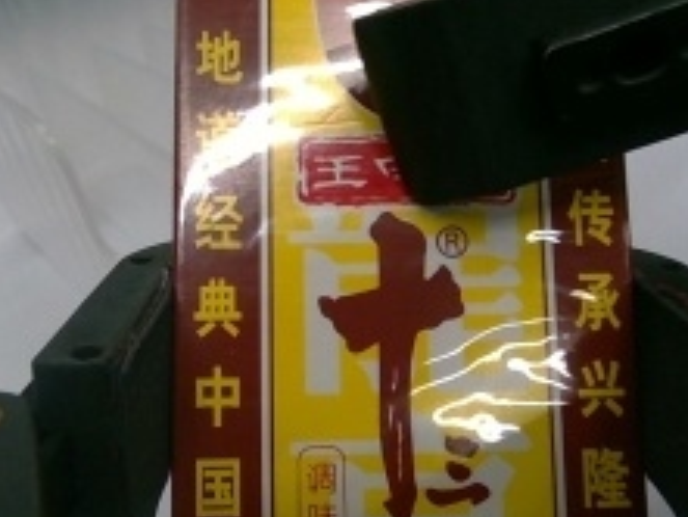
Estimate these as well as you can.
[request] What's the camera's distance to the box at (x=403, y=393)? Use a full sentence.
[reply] Seen from the camera, the box at (x=403, y=393) lies at a depth of 0.079 m.
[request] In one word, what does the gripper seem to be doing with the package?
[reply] Grasping
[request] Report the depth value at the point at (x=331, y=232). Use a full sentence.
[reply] From the look of it, the point at (x=331, y=232) is 0.080 m from the camera.
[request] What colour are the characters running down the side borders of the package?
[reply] They are yellow.
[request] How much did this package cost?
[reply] I can't tell the price from this photo.
